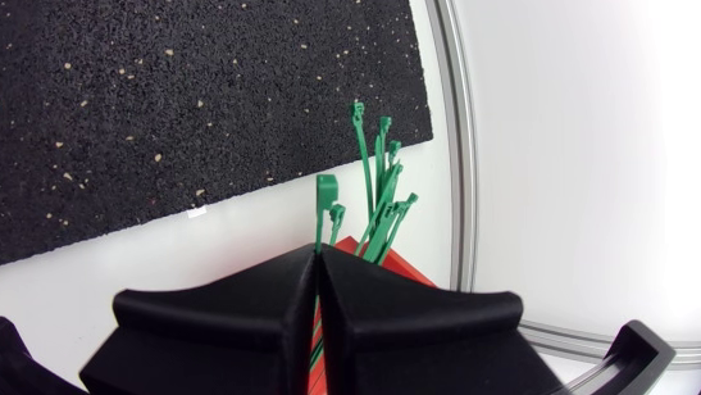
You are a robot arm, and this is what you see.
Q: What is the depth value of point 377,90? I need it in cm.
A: Roughly 29.6 cm
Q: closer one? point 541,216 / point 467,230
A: Point 541,216
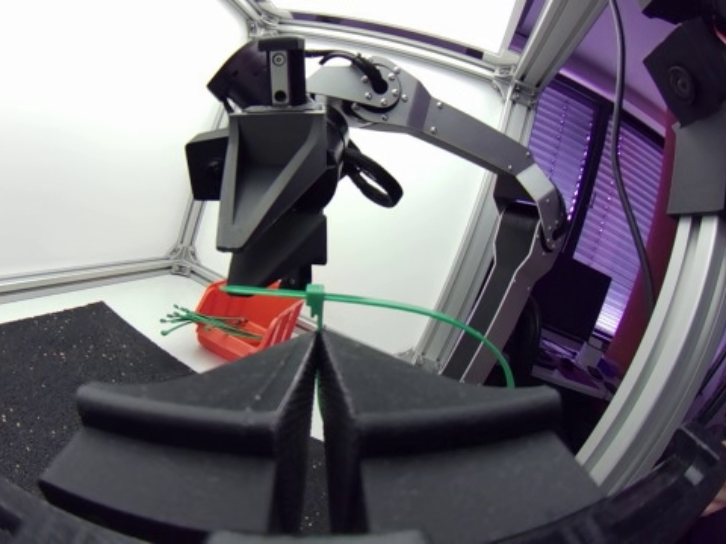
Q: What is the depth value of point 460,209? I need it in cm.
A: Roughly 77.9 cm
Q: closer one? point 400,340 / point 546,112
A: Point 400,340
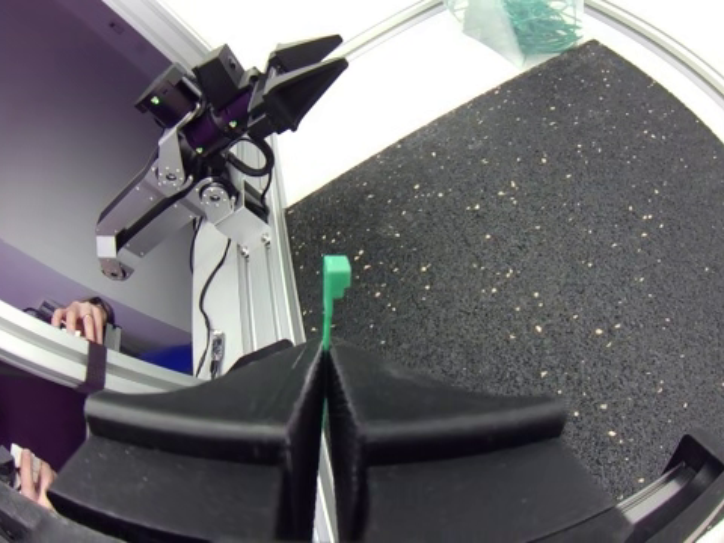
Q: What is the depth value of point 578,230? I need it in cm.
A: Roughly 29.2 cm
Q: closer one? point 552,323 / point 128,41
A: Point 552,323
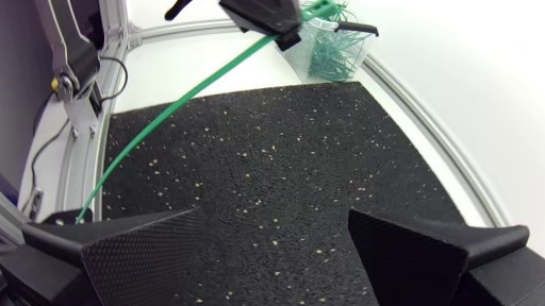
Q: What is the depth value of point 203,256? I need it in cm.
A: Roughly 27.6 cm
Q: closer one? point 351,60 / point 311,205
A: Point 311,205
